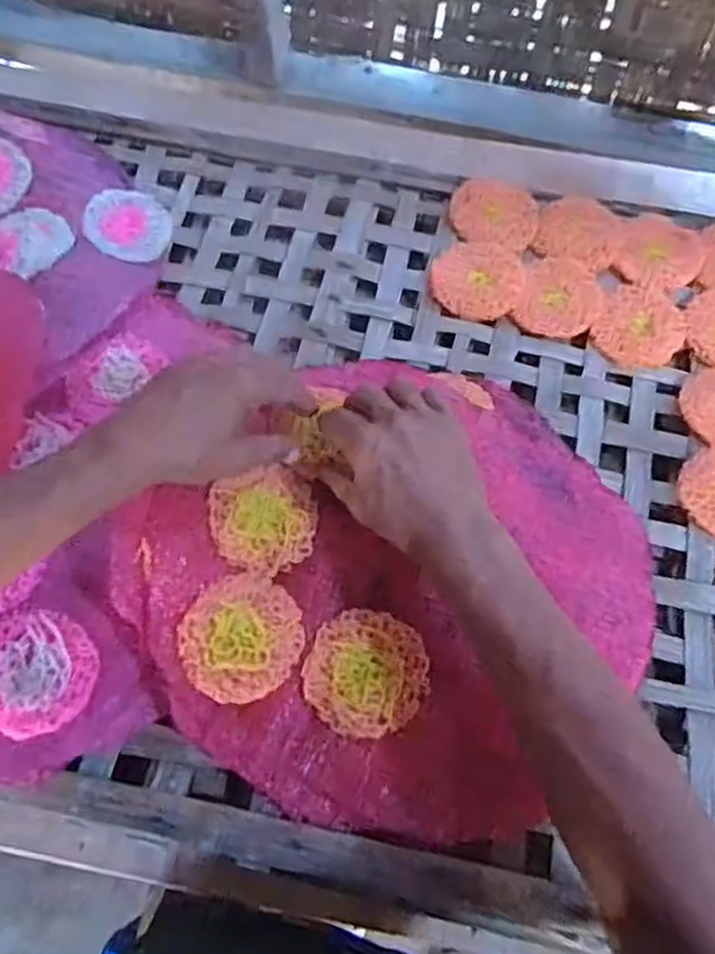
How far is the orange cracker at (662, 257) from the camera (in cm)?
67.8
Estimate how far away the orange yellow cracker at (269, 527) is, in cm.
52.8
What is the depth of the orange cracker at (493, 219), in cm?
69.2
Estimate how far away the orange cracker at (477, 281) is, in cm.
66.2
